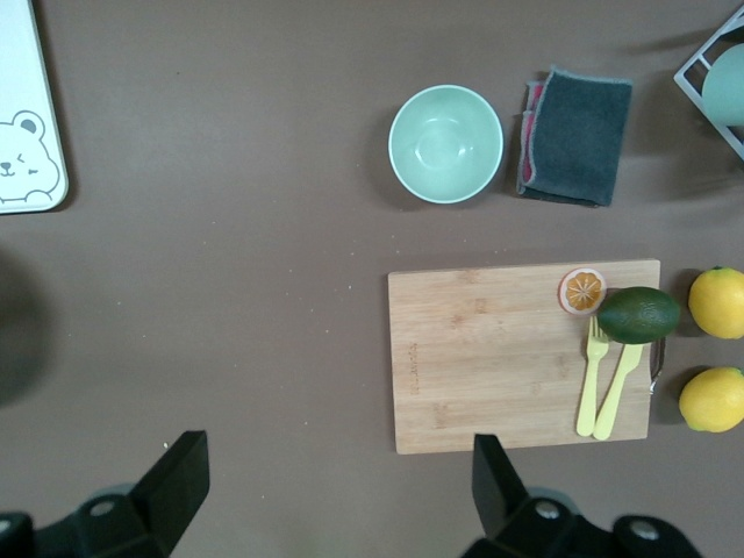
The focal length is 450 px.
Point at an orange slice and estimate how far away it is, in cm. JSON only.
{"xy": [582, 290], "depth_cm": 53.7}
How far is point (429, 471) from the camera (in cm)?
60.3
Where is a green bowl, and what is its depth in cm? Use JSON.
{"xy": [445, 144], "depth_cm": 50.7}
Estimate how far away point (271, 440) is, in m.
0.592
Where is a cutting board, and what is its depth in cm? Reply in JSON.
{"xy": [486, 349], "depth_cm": 55.5}
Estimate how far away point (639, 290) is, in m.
0.503
